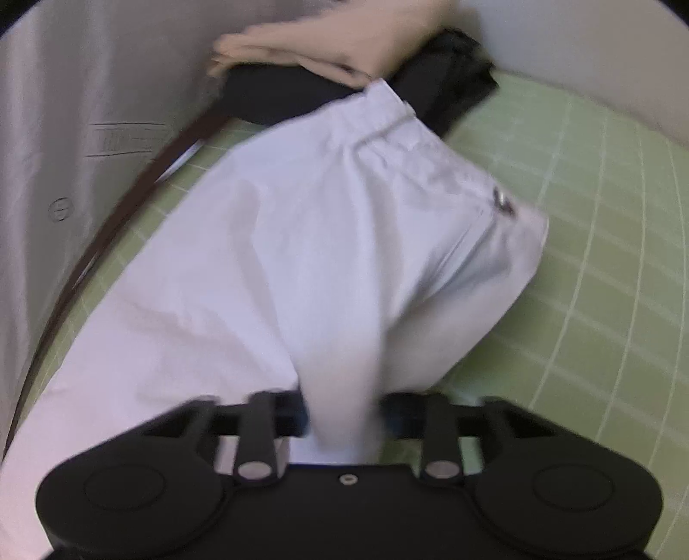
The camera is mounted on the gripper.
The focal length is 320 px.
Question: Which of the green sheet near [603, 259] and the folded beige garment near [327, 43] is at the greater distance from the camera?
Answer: The folded beige garment

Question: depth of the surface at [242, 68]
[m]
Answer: ~0.304 metres

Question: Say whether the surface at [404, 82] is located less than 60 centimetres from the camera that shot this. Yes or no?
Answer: Yes

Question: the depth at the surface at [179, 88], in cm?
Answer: ~29.8 centimetres

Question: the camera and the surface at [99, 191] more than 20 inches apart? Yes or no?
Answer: No

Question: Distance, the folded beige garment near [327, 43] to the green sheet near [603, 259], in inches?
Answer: ~11.9 inches

